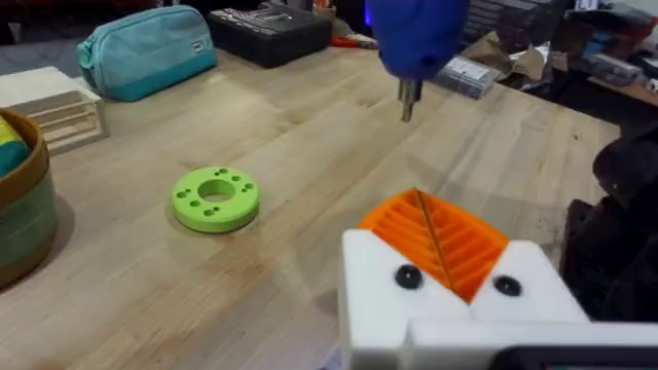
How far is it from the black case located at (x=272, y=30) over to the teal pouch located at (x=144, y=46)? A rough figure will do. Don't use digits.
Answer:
twenty-five centimetres
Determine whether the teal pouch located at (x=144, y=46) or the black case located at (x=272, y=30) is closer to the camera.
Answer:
the teal pouch
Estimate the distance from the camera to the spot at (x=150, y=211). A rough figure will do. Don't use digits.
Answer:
thirty-eight centimetres
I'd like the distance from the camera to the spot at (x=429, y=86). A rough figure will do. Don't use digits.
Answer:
seventy-eight centimetres
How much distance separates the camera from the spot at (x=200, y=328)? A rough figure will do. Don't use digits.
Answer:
twenty-nine centimetres
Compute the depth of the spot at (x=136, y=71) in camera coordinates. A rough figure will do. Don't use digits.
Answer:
fifty-three centimetres
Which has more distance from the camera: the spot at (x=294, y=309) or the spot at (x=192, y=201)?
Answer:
the spot at (x=192, y=201)
